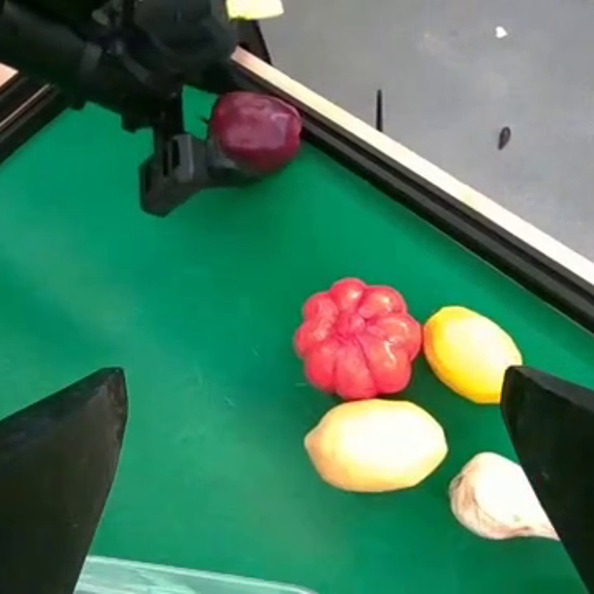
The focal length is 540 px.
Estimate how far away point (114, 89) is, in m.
0.34
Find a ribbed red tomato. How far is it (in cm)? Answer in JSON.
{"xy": [358, 340], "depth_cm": 32.9}
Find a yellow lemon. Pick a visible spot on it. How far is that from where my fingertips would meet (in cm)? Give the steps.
Where the fingertips would meet: at (323, 391), depth ≈ 10.9 cm
Yellow lemon: at (472, 355), depth ≈ 32.1 cm
Ahead = object depth − fingertip depth = 32.1 − 10.9 = 21.2 cm
Right of the fingertips ≈ 11.0 cm
Down from the fingertips ≈ 1.5 cm
Distance = √(ahead² + right² + down²) = √(21.2² + 11.0² + 1.5²) = 23.9 cm
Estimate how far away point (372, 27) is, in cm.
171.7
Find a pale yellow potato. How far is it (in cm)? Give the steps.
Pixel: (377, 446)
Edges: (304, 446), (447, 446)
Size in pixels = 447 − 304 = 143 px
Physical size ≈ 8.5 cm
Distance from the camera = focal length × physical size ÷ size in pixels = 540 × 8.5 ÷ 143 = 32.1 cm
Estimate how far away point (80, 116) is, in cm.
56.2
